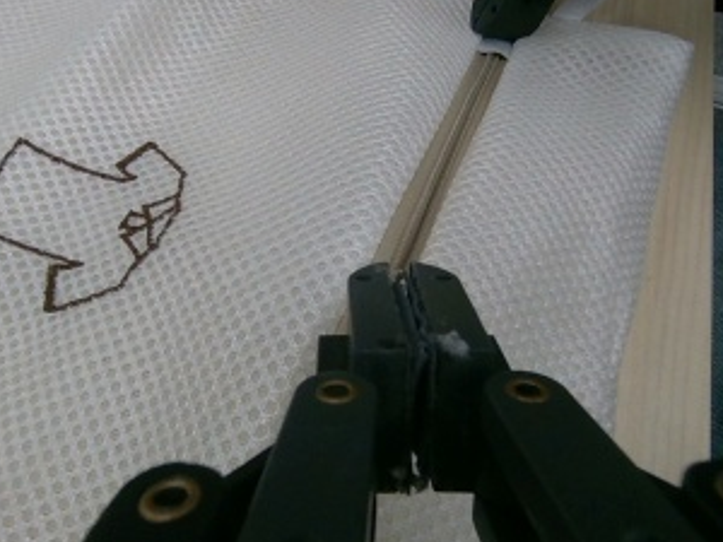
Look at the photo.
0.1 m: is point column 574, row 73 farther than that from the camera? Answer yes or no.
Yes.
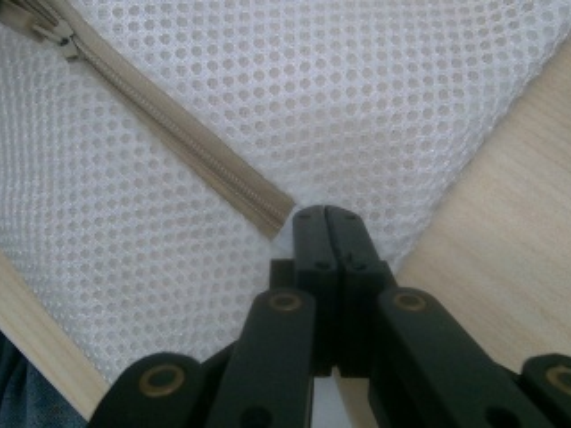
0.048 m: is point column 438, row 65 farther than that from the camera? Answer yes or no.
Yes.
